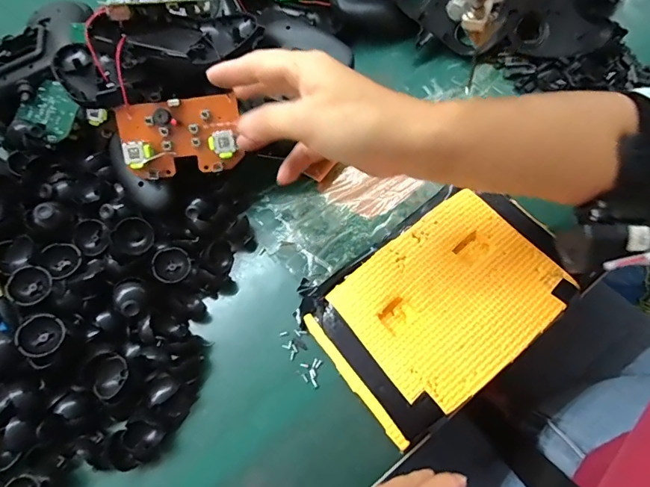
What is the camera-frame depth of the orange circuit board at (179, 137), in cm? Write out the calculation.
Edges: (117, 131), (239, 116)
Real size across the line of sight ~ 9.4 cm
Size in the image = sqrt((239 - 117)**2 + (131 - 116)**2) = 123 px
Focal length ~ 440 px
Distance from the camera = focal length * real size / size in the image = 440 * 9.4 / 123 = 33.6 cm
